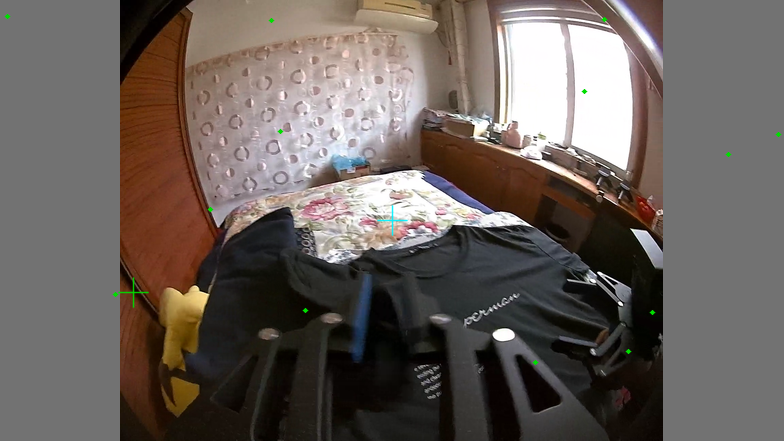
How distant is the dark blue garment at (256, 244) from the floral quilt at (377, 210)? 76.5 cm
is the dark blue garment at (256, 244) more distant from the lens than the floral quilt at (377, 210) no
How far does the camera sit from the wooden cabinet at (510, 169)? 129.3 cm
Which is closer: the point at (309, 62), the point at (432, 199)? the point at (432, 199)
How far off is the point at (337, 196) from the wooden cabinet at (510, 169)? 120.6 cm
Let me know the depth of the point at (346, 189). 124.4 cm
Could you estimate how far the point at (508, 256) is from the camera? 34.9 cm
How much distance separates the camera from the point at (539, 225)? 125.9 cm
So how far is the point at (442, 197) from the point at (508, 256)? 81.4 cm
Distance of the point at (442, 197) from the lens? 112.6 cm
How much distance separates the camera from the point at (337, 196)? 116.1 cm
